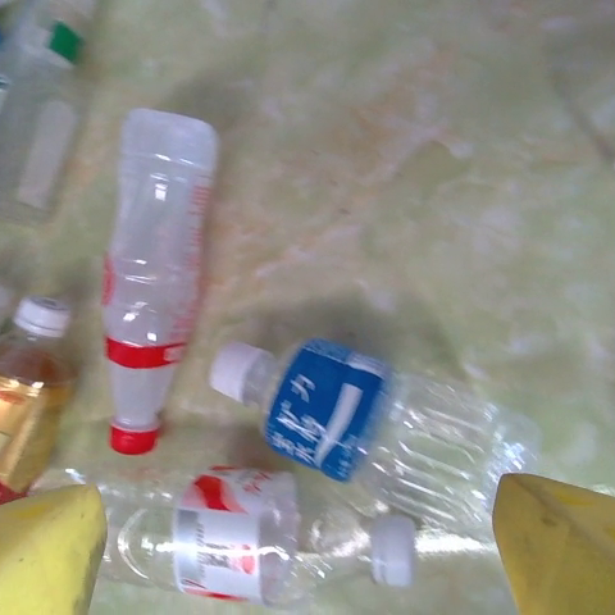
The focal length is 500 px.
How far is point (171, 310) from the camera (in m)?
0.292
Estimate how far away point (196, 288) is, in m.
0.307
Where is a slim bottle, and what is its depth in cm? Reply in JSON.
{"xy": [415, 438], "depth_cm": 27.7}
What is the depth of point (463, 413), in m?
0.270
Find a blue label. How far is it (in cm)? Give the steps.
Pixel: (324, 415)
Endpoints: (304, 464), (350, 350)
Apparent span = √((350 - 304)² + (464 - 350)²) = 123 px
True span ≈ 6.0 cm
Depth = focal length × true span / apparent span = 500 × 6.0 / 123 = 24.4 cm
